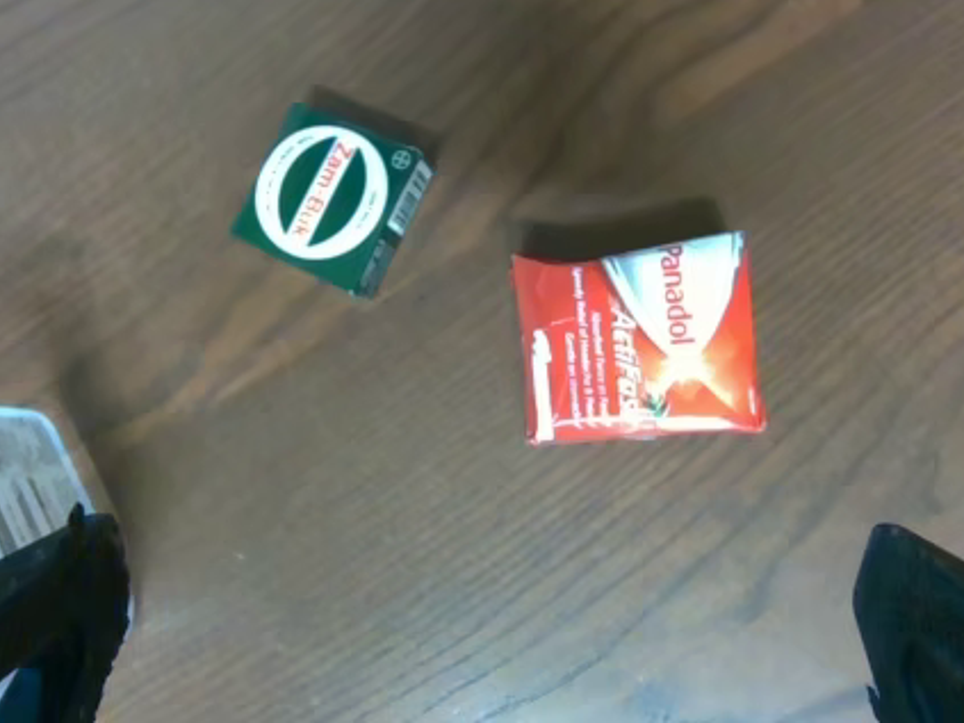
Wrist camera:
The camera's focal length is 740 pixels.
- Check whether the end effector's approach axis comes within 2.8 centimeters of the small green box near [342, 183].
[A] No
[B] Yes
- A
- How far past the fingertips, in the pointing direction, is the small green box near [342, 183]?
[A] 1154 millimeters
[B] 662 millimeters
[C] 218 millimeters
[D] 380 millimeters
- C
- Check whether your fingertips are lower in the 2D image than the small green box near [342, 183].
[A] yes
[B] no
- A
